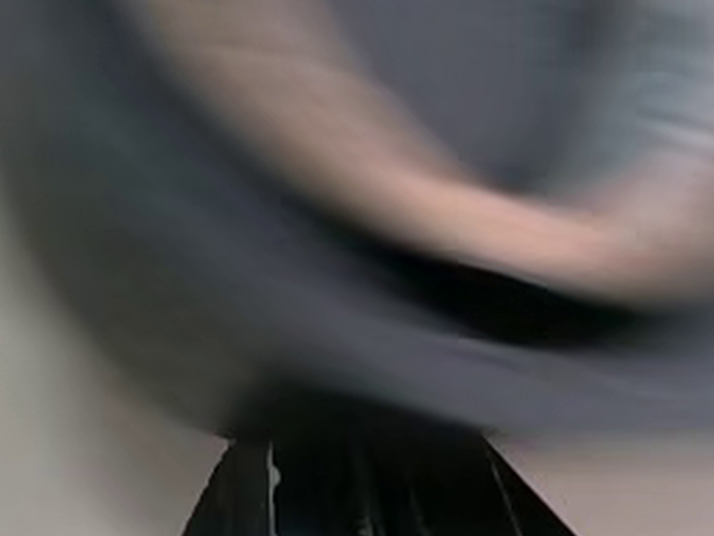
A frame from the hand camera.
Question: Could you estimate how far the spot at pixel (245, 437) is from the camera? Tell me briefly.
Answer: Maybe 3.6 in.

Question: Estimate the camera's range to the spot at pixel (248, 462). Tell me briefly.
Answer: Estimated at 3.3 in.

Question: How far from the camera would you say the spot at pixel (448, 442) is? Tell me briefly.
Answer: Looks like 3.5 in.

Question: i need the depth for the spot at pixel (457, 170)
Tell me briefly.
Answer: The spot at pixel (457, 170) sits about 3.9 in away.

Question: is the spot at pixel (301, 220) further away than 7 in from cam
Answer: no

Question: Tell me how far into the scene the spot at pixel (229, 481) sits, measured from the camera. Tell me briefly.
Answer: Approximately 3.3 in.

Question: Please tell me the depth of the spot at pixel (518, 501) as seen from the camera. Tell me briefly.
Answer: I'd say 3.3 in.

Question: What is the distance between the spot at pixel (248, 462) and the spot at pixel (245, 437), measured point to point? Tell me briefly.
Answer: That's roughly 0.2 in.

